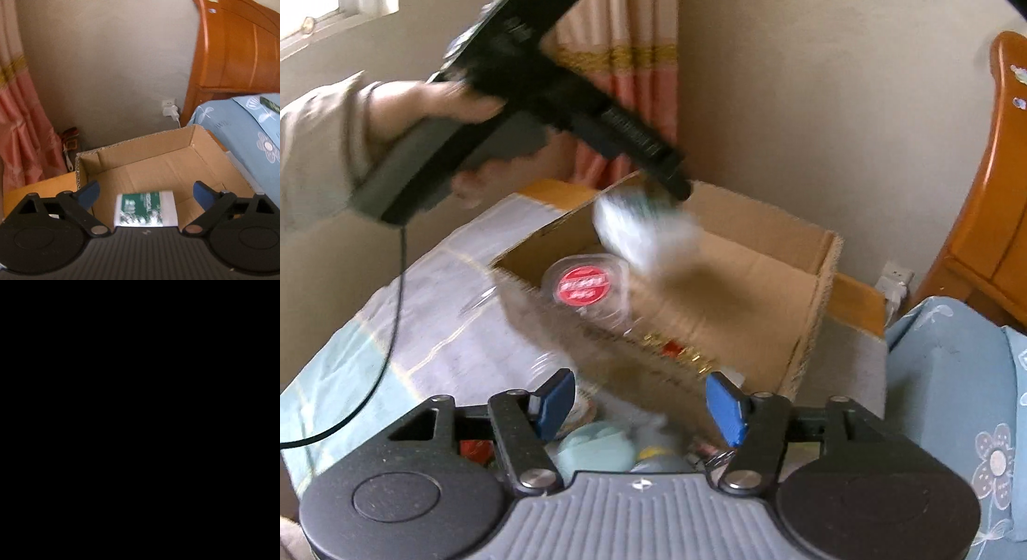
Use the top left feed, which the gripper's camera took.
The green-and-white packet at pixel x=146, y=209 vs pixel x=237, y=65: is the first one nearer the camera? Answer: yep
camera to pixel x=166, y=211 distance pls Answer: Roughly 0.199 meters.
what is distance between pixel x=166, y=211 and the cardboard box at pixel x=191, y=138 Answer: That's roughly 0.192 meters.
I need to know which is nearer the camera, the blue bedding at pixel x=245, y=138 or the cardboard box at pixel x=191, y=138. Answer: The cardboard box, I think.
